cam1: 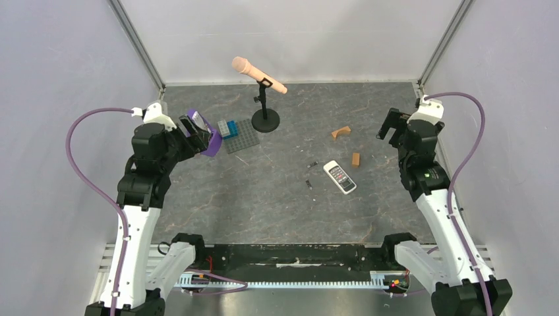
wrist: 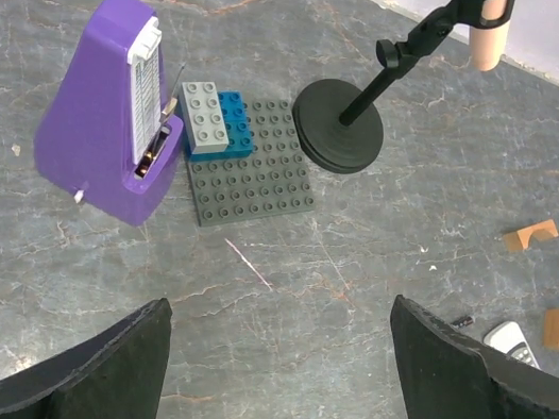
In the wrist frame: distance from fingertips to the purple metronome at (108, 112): 21.1 cm
